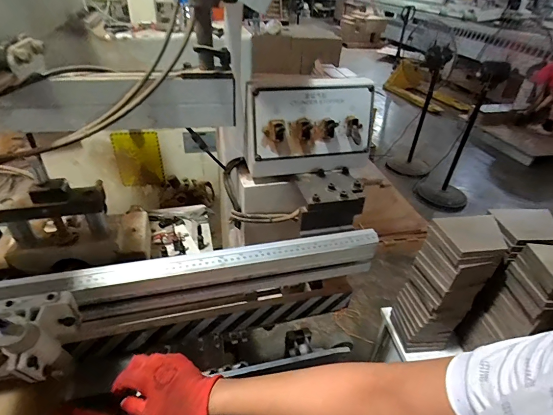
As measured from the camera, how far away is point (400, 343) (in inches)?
29.95

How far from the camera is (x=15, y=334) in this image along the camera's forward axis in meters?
0.405

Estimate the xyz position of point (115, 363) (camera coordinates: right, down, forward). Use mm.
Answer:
(-280, 271, 587)

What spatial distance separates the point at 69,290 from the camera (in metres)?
0.479

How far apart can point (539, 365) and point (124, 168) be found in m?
1.705

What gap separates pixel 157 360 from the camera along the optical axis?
19.89 inches

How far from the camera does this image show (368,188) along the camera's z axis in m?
2.411

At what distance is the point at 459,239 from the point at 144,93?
23.03 inches

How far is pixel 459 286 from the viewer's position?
0.614m

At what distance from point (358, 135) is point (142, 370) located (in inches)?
20.24

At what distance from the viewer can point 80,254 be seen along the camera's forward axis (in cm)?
75.1

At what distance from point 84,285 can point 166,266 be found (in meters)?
0.113

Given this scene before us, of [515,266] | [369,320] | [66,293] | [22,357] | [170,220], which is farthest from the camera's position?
[369,320]

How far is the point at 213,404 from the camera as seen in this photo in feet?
1.480

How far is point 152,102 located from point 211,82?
0.099m

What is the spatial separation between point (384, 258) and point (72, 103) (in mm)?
1928

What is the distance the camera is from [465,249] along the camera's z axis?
1.888 feet

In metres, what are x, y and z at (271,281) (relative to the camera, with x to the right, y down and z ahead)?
(-0.008, 0.127, 0.581)

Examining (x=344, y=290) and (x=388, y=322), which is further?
(x=388, y=322)

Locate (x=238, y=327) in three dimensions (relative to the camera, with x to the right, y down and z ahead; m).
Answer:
(-0.072, 0.228, 0.639)

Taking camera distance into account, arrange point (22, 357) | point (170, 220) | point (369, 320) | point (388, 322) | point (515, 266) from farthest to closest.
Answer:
point (369, 320)
point (170, 220)
point (388, 322)
point (515, 266)
point (22, 357)

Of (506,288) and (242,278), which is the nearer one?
(242,278)

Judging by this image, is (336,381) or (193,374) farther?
(193,374)
